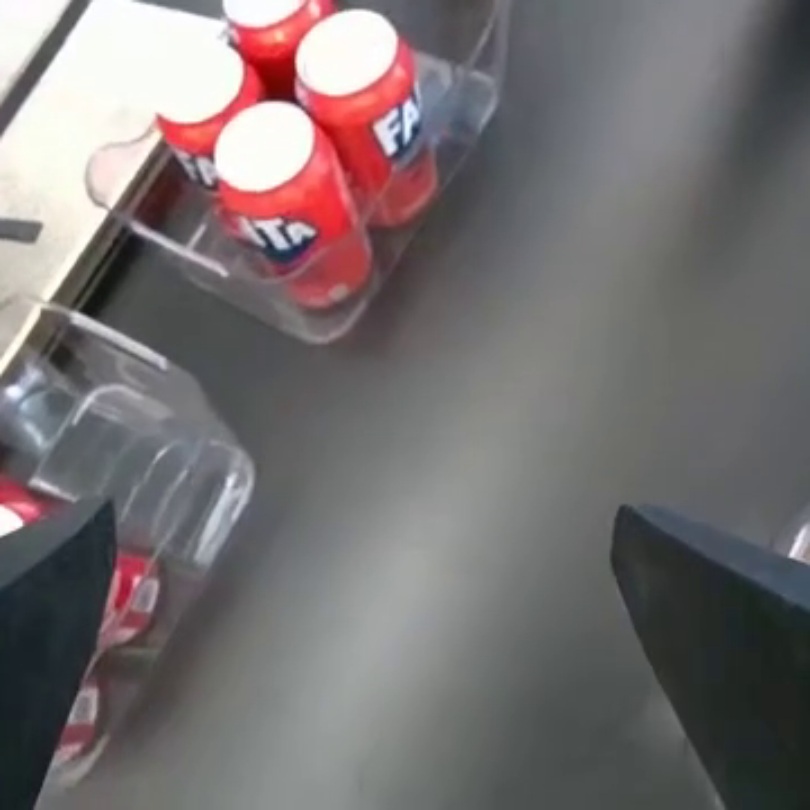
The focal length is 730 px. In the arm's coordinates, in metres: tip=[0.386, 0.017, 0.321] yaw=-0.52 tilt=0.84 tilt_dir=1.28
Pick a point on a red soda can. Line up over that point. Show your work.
Red soda can: pixel (284, 194)
Going straight down, the gripper lands at: (471, 703)
Gap right in the image: about -0.062 m
Gap up in the image: about 0.234 m
Image right, in the arm's axes = (cos(yaw), sin(yaw)) = (cos(-0.52), sin(-0.52)) = (0.868, -0.497)
Image up, in the arm's axes = (-sin(yaw), cos(yaw)) = (0.497, 0.868)
Move = gap right * image right + gap up * image up = -0.062 * (0.868, -0.497) + 0.234 * (0.497, 0.868) = (0.062, 0.234) m
Target = tip + move = (0.386, 0.017) + (0.062, 0.234) = (0.448, 0.251) m
Length of the move = sqrt(0.062^2 + 0.234^2) = 0.242 m
Lined up before the move (within 0.02 m)? 0.242 >= 0.02, so no
